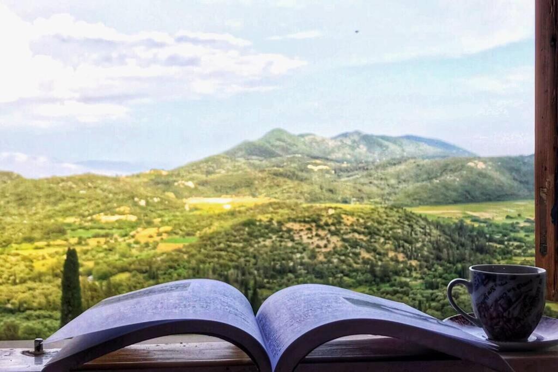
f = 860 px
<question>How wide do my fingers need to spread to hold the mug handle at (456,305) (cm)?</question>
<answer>Probably around 2.1 cm.</answer>
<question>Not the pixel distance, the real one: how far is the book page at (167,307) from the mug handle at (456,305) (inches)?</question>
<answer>Looks like 9.3 in.</answer>
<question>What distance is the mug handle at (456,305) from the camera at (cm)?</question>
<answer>Depth: 68.9 cm.</answer>
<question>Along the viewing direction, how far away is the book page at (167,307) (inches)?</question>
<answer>Close to 23.8 in.</answer>
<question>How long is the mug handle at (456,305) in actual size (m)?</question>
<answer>Probably 0.042 m.</answer>
